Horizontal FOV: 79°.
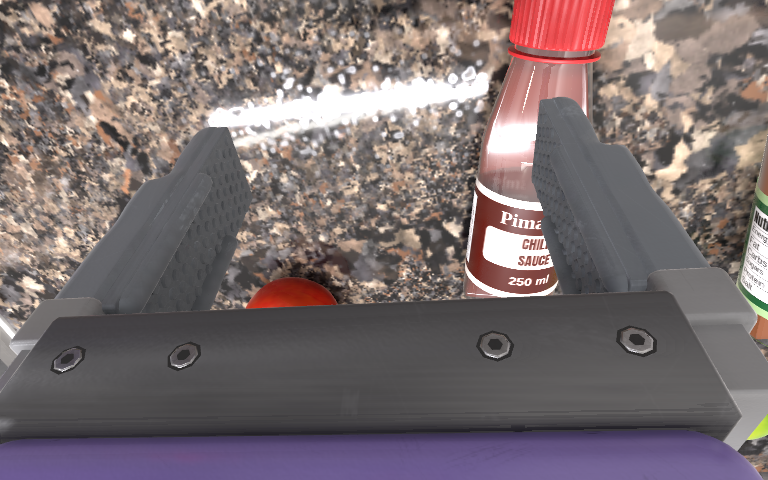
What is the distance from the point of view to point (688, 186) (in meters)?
0.270

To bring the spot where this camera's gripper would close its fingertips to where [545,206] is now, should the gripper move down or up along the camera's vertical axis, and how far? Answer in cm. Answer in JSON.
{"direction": "down", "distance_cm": 1.8}

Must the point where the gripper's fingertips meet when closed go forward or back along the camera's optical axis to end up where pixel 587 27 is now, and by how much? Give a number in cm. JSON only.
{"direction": "forward", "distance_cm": 4.0}

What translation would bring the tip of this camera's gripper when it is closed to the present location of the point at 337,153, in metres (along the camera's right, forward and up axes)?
(-0.028, 0.131, 0.024)

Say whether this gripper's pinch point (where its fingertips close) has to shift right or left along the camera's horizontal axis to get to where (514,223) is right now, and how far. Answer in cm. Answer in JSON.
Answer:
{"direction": "right", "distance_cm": 6.6}

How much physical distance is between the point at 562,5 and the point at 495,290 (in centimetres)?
14.3

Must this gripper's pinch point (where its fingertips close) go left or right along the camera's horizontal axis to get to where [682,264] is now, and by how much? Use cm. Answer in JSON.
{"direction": "right", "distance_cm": 5.2}

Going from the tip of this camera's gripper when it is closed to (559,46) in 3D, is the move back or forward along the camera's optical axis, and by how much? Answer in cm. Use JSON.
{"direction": "forward", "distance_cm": 4.4}

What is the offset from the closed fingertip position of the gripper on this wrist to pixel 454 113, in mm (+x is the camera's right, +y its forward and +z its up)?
(40, 111, 43)

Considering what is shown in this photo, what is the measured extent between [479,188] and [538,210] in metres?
0.033

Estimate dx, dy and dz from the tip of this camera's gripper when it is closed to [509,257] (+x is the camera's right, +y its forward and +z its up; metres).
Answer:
(0.066, 0.096, -0.038)

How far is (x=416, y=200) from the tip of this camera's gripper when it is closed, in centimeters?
14.4

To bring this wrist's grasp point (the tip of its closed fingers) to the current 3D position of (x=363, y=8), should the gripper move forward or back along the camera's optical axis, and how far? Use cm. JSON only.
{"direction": "forward", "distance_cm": 8.7}

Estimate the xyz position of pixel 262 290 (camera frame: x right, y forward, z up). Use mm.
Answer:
(-82, 315, -34)

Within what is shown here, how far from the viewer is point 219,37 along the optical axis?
253mm

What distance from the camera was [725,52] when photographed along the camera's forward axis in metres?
0.231

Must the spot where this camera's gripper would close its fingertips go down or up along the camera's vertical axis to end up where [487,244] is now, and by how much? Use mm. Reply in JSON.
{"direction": "down", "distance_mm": 31}

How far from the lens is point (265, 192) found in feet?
0.990

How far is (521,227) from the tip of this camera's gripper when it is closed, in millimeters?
112
